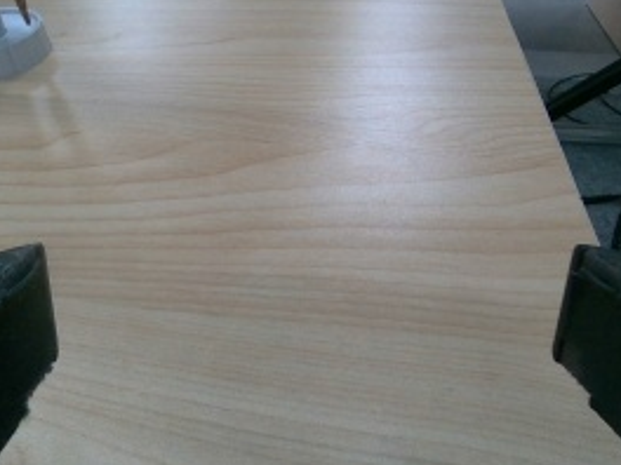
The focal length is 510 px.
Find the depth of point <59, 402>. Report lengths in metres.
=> 0.126
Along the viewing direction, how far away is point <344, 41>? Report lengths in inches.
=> 10.8
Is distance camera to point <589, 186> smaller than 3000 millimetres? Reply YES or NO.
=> YES
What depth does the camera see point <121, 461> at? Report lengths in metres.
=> 0.116
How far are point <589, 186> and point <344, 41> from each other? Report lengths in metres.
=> 1.102
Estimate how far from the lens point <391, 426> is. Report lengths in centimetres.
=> 12.6
